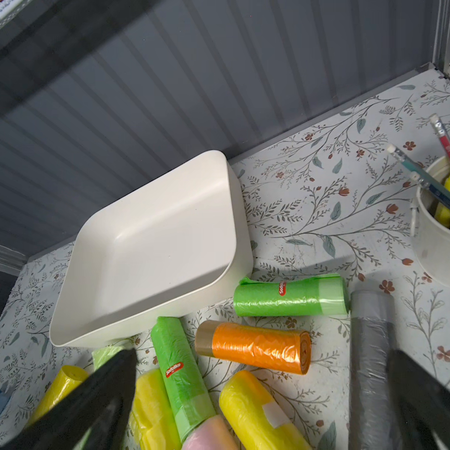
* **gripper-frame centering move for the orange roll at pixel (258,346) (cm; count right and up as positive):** (-0.8, -16.9)
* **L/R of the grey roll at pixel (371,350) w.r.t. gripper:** right
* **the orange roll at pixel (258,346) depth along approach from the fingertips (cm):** 14.2
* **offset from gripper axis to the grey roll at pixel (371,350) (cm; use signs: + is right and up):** (10.7, -13.5)
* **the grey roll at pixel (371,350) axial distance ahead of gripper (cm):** 11.1
